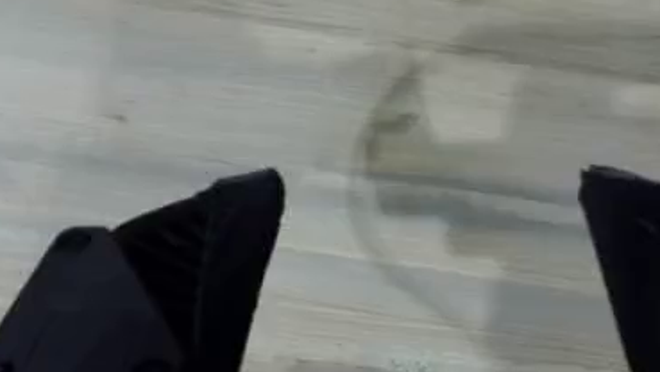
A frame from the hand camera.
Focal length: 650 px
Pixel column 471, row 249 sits forty-three centimetres from the camera.
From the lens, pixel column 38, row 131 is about forty-six centimetres away.
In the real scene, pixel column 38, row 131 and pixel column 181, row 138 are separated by nine centimetres, point to point.
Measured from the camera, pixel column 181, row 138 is forty-five centimetres away.
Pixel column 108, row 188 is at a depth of forty-seven centimetres.
